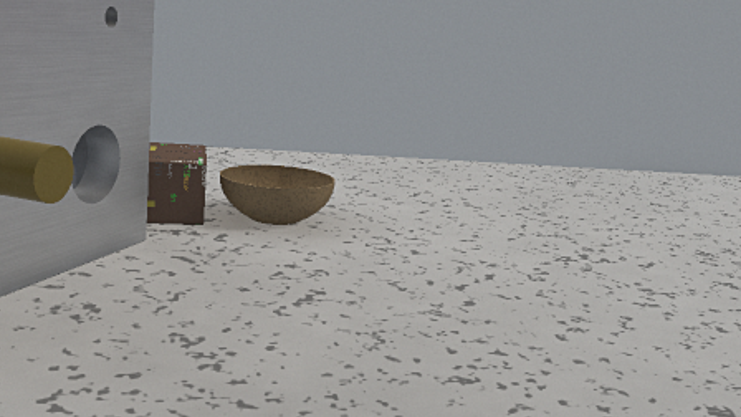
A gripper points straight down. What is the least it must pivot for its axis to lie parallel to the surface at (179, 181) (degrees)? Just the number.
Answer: 0
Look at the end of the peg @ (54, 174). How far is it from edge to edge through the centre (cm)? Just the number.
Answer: 2.5
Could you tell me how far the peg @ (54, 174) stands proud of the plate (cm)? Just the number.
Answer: 4.7
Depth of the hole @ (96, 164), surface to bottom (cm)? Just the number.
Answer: 2.2
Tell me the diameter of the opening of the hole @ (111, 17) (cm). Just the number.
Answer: 1.1
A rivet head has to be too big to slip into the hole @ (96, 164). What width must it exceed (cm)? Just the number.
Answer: 4.4
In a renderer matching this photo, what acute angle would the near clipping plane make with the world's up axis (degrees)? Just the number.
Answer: 13
